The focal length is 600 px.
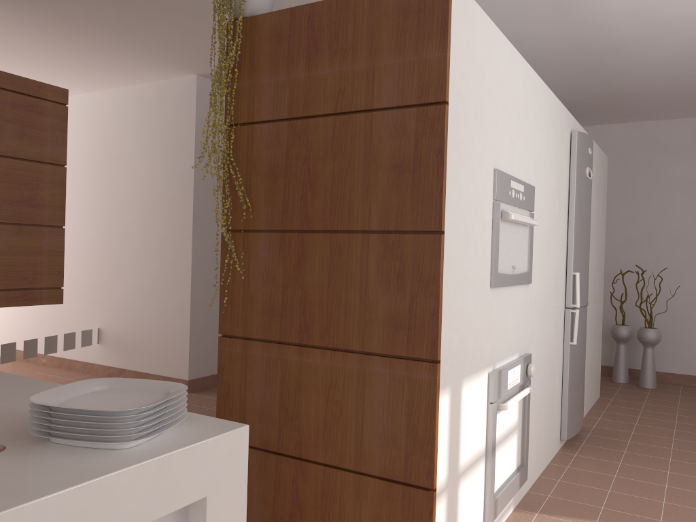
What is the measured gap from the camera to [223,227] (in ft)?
7.27

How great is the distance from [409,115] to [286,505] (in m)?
1.41

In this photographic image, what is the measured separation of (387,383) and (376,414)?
0.11 meters

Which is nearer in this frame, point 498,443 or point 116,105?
point 498,443

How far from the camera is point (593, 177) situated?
4368mm

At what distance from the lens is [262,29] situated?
2.21 metres

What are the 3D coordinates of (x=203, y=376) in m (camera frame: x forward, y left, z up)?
(4.88, 1.17, -0.94)

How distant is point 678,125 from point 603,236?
1647mm

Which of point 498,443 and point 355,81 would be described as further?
point 498,443

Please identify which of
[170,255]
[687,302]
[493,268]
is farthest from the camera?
[687,302]

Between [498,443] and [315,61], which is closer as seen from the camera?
[315,61]

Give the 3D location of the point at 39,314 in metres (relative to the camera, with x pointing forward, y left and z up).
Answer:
(5.72, 2.92, -0.51)

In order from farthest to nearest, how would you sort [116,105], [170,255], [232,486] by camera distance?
[116,105]
[170,255]
[232,486]

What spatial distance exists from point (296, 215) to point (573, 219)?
209 cm

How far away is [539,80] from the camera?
2.87m

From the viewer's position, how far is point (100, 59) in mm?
4409

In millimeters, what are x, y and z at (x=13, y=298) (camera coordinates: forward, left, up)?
(3135, 1738, -196)

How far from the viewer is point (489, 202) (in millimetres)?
2262

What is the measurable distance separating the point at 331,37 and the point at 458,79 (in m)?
0.47

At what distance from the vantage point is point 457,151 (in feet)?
6.38

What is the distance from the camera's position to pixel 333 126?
2.06 meters

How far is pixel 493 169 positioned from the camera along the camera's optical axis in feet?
7.50

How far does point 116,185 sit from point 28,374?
1.82 meters
